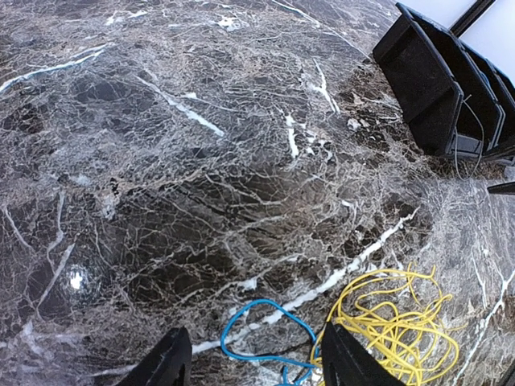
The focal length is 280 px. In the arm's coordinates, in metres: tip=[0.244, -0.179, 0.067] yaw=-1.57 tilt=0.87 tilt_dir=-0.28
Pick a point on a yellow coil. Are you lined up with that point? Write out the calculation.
Yellow coil: at (396, 337)
Going straight down, the gripper lands at: (225, 329)
Gap right in the picture ~ 0.128 m
Gap up in the picture ~ -0.020 m
Picture right, in the arm's axes = (cos(yaw), sin(yaw)) = (cos(-1.57), sin(-1.57)) = (0.001, -1.000)
Picture up, in the arm's axes = (-sin(yaw), cos(yaw)) = (1.000, 0.001)
Move = gap right * picture right + gap up * picture up = 0.128 * (0.001, -1.000) + (-0.020) * (1.000, 0.001) = (-0.020, -0.128) m
New position = tip + move = (0.244, -0.179) + (-0.020, -0.128) = (0.224, -0.307) m
Distance to move = sqrt((-0.020)**2 + (-0.128)**2) = 0.130 m
Lined up (within 0.02 m)? 0.130 >= 0.02, so no
